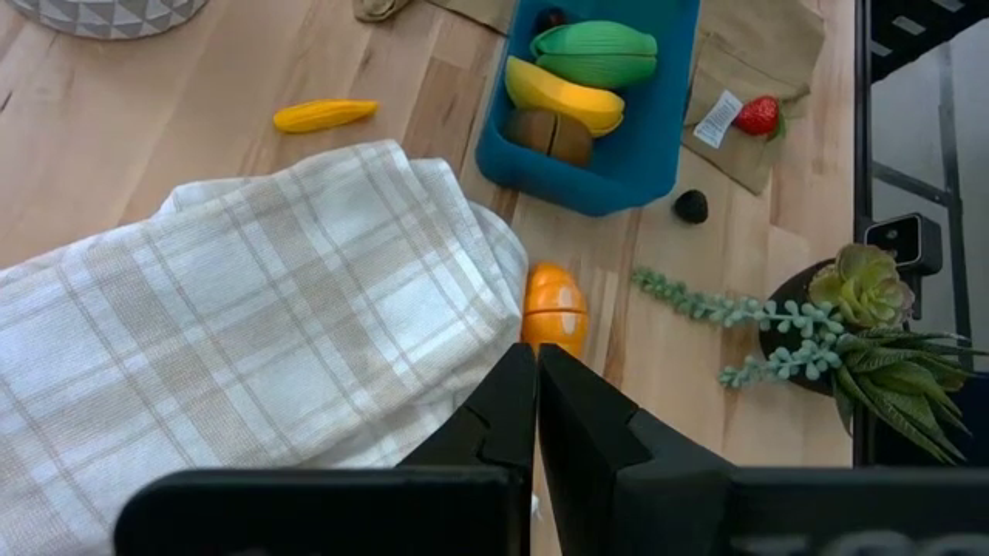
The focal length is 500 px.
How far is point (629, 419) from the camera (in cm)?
7.1
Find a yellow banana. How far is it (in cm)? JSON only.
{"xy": [320, 115], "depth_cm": 31.4}
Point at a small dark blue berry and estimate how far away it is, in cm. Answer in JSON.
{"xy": [691, 203], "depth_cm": 38.4}
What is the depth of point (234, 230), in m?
0.26
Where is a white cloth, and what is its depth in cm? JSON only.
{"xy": [266, 331], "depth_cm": 26.6}
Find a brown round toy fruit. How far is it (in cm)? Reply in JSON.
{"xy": [547, 132], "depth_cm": 31.9}
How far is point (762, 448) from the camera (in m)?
0.37
